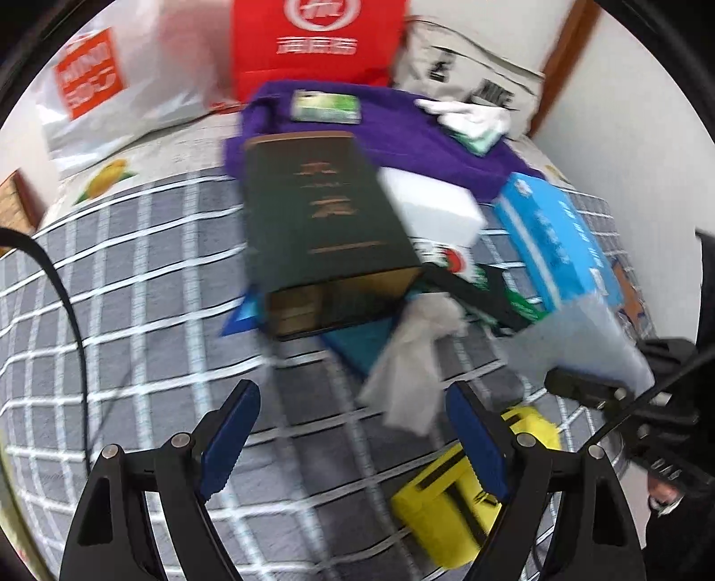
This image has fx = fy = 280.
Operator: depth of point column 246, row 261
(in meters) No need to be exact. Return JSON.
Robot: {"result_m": 0.17}
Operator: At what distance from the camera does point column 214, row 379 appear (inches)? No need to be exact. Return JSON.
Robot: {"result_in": 5}
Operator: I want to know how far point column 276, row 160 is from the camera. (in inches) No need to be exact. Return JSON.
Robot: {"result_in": 5}
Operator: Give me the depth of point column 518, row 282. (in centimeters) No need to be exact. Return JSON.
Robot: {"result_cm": 22}
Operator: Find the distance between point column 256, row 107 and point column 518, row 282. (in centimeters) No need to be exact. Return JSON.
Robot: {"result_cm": 30}
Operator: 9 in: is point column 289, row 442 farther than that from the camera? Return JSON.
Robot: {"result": false}
